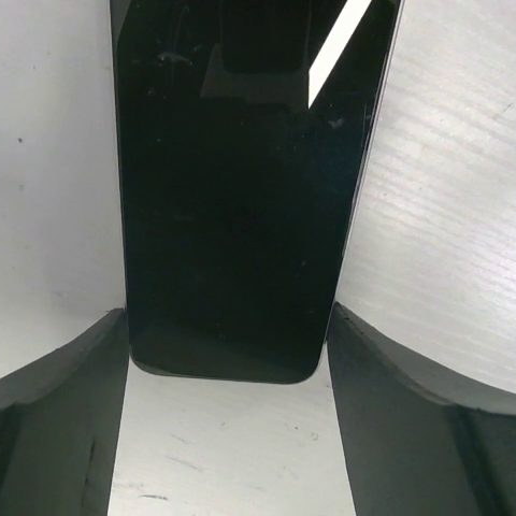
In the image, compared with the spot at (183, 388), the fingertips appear higher.
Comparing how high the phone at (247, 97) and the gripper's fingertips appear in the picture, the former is higher.
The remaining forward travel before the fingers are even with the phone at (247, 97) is 2.2 cm.
